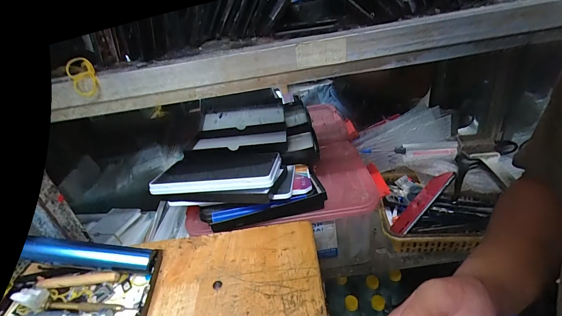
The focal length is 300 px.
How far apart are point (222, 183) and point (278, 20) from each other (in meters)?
0.216

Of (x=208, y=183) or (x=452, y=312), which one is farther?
(x=208, y=183)

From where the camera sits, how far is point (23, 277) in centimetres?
37.0

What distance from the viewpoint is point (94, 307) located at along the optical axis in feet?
1.066

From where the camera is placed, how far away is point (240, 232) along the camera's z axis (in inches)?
15.87

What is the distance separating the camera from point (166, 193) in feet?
1.366

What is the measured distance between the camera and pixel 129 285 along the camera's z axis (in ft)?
1.156

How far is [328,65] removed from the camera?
0.967 ft

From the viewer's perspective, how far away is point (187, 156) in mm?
492

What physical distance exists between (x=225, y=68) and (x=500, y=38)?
266mm

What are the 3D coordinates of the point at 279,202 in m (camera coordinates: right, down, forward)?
(-0.002, 0.062, 0.416)

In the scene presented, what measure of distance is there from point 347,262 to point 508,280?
0.929 ft

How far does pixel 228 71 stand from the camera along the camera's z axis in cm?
29.4

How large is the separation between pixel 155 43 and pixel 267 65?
5.41 inches

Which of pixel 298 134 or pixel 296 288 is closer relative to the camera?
pixel 296 288

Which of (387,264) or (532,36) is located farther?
(387,264)

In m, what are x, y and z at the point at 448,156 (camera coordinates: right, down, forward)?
(0.313, -0.003, 0.560)

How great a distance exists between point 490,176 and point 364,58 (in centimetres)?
38.8

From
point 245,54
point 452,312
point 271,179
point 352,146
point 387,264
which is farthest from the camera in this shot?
point 352,146

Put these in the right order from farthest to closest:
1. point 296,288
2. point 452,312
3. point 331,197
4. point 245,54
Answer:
point 331,197
point 296,288
point 245,54
point 452,312

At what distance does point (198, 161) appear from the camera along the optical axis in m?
0.475

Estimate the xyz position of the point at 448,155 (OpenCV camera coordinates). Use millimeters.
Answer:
(313, -5, 561)

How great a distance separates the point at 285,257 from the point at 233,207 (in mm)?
104
